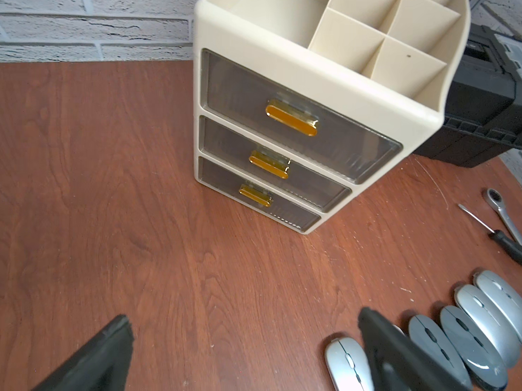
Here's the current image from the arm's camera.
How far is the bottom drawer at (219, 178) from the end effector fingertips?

About 268 mm from the bottom drawer at (219, 178).

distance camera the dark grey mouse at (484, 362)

Looks like 328 mm.

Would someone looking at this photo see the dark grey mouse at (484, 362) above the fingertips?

No.

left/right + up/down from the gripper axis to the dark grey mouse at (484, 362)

It's 326 mm to the right and 265 mm down.

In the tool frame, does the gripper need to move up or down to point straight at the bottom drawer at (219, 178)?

To aim directly at the bottom drawer at (219, 178), the end effector must shift, in its own frame, down.

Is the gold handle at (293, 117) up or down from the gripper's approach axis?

For pointing at the gold handle at (293, 117), the required vertical shift in the tool frame is up.

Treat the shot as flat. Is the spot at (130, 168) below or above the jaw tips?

In the shot, the spot at (130, 168) is above the jaw tips.

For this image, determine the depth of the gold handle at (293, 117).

It's roughly 216 mm from the lens.

